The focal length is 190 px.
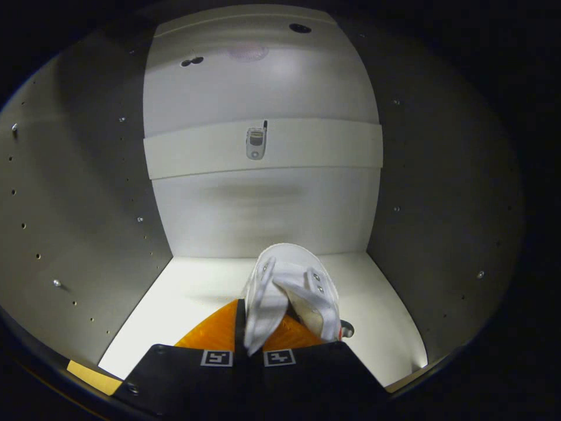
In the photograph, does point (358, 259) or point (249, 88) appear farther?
point (358, 259)

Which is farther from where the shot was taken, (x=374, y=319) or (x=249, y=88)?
(x=249, y=88)

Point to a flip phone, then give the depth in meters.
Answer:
(256, 143), 0.232 meters

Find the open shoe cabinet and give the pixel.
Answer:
[76,234]

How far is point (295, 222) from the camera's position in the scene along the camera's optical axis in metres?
0.282

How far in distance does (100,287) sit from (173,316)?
98mm

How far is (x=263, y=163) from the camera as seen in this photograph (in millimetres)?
243

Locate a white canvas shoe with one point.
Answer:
[290, 287]

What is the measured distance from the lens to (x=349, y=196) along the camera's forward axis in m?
0.269

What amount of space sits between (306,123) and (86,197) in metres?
0.274

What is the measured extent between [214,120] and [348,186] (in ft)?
0.689

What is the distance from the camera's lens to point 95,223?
12.7 cm

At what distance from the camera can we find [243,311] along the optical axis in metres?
0.109

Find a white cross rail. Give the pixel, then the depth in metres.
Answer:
(327, 149), 0.240 metres

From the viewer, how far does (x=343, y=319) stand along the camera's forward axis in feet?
0.599

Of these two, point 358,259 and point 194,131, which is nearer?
point 194,131

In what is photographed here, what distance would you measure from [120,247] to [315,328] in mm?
227

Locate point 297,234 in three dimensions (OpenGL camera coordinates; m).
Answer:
(0.027, -0.042, -0.292)

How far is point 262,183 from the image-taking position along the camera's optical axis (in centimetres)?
25.5

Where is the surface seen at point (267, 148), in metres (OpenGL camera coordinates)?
(-0.015, 0.091, -0.236)

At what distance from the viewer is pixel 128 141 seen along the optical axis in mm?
178
